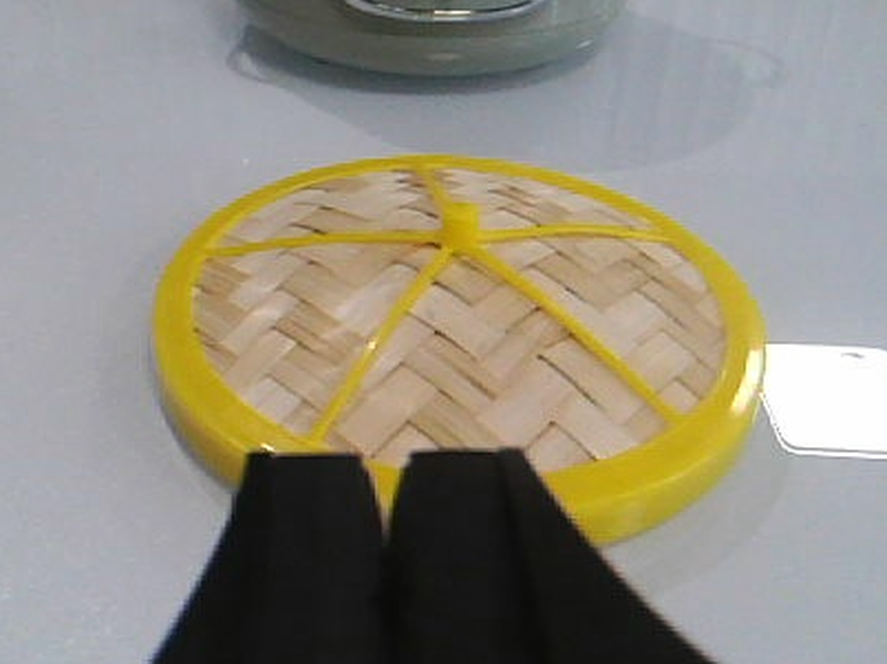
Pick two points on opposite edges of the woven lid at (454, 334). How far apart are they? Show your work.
True span ~ 21.0 cm
Edges: (160, 287), (757, 384)
Apparent span = sqrt((757 - 160)**2 + (384 - 287)**2) = 605 px
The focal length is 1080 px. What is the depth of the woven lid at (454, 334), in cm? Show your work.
Depth = focal length * true span / apparent span = 1080 * 21.0 / 605 = 37.5 cm
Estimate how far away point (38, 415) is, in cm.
36.6
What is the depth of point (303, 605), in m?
0.088
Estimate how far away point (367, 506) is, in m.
0.104
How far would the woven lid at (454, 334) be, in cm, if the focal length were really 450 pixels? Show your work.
Depth = focal length * true span / apparent span = 450 * 21.0 / 605 = 15.6 cm
